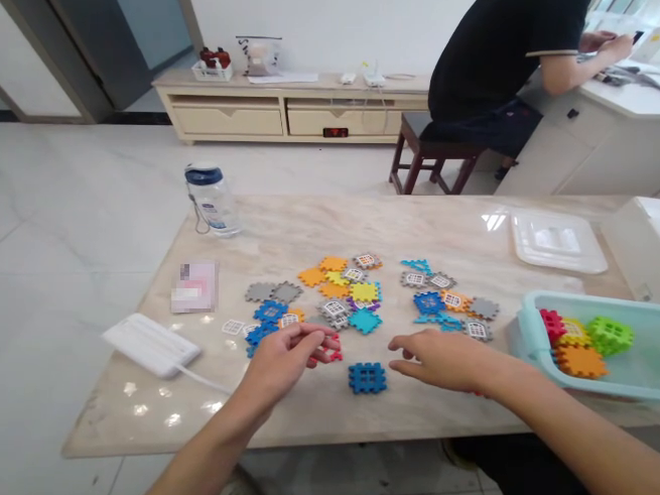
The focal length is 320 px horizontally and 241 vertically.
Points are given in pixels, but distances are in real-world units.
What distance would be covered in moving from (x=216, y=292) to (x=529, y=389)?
519mm

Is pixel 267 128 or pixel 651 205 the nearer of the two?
pixel 651 205

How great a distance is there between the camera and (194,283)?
0.62 meters

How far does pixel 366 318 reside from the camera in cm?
57.0

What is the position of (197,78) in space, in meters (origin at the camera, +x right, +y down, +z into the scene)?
(-0.648, -1.104, 1.596)

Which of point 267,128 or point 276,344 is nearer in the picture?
point 276,344

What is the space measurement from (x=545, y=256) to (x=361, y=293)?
0.44 meters

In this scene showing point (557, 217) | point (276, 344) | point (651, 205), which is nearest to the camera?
point (276, 344)

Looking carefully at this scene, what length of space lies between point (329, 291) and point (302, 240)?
189 mm

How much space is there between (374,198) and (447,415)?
66.5 centimetres

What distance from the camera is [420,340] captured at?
1.238ft

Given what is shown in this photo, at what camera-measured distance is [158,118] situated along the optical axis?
2058mm

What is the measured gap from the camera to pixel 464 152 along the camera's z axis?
1.25m

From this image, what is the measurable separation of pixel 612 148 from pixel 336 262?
0.90 m

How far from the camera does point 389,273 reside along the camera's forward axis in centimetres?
65.5

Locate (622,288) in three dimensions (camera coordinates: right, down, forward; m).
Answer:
(0.612, 0.115, 0.636)

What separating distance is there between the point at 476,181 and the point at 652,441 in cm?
151.4

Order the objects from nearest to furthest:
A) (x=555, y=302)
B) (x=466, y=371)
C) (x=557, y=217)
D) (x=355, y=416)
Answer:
(x=466, y=371)
(x=355, y=416)
(x=555, y=302)
(x=557, y=217)

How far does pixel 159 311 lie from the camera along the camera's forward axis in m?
0.58

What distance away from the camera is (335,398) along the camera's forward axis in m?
0.48

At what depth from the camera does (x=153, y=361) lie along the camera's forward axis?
49.3cm

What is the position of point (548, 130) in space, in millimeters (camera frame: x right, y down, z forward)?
(743, -525, 1037)

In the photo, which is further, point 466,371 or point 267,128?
point 267,128
